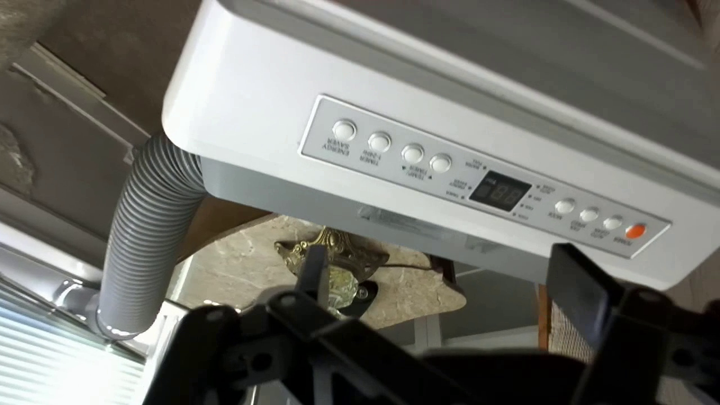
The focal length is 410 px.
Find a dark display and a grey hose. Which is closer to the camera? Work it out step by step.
Dark display: pixel (500, 190), depth ≈ 31.6 cm
Grey hose: pixel (149, 235), depth ≈ 75.5 cm
Compare the depths: 31.6 < 75.5
Closer to the camera: dark display
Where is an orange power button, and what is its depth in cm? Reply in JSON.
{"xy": [635, 230], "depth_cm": 35.4}
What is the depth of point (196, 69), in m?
0.247
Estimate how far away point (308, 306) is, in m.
0.113
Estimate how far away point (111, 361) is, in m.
1.091
